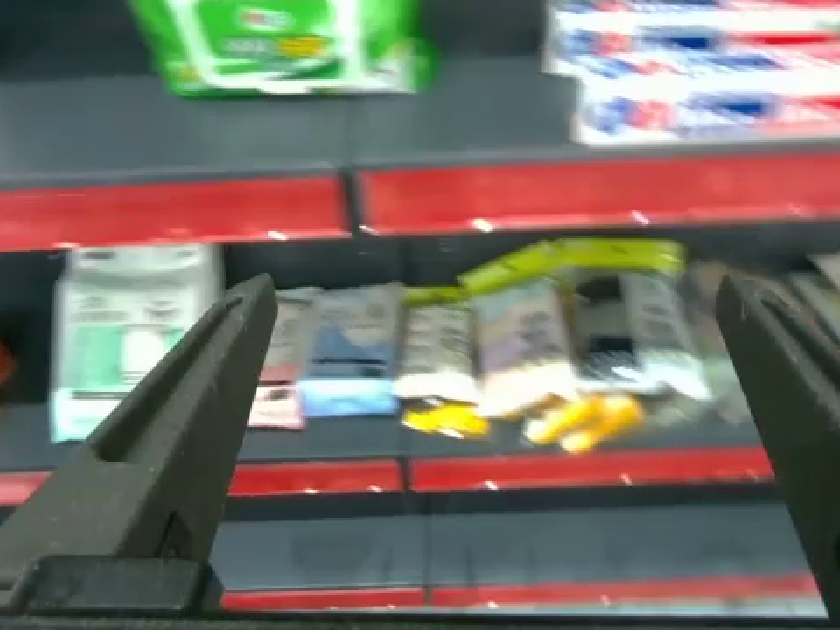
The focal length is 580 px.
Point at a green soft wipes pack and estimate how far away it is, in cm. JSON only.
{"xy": [237, 46], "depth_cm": 39.5}
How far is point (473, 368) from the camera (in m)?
0.725
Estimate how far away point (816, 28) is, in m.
0.407
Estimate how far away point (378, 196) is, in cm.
37.4
